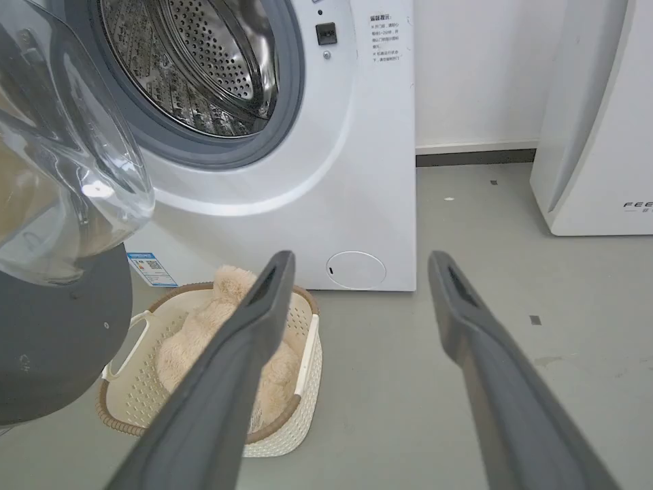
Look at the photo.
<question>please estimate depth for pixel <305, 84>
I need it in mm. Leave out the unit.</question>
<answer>432</answer>
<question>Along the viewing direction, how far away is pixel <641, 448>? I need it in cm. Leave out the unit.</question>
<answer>40.9</answer>
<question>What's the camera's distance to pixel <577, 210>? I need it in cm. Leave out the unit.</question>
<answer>63.4</answer>
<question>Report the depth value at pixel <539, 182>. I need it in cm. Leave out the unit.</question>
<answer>74.6</answer>
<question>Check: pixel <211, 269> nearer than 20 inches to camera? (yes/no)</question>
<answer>No.</answer>
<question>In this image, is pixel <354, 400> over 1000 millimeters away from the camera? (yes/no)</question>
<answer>No.</answer>
